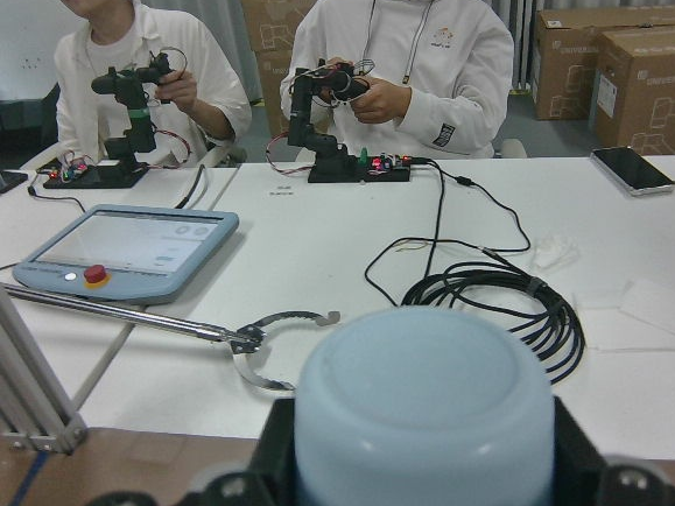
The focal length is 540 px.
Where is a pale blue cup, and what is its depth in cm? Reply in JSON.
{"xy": [426, 405], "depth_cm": 11.0}
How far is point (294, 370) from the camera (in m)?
0.67
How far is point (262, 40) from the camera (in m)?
2.73
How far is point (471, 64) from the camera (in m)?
1.31
